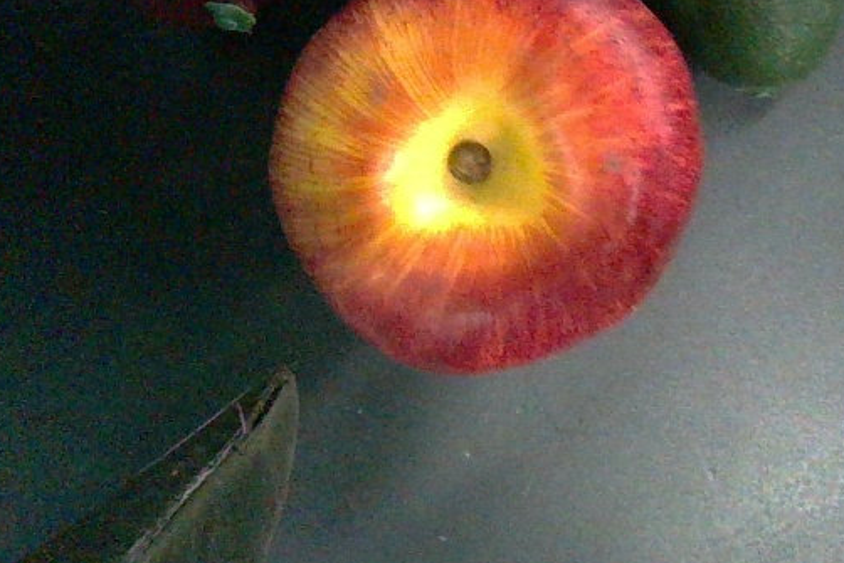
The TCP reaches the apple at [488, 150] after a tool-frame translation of 1.2 centimetres left, 3.0 centimetres up and 2.4 centimetres forward.
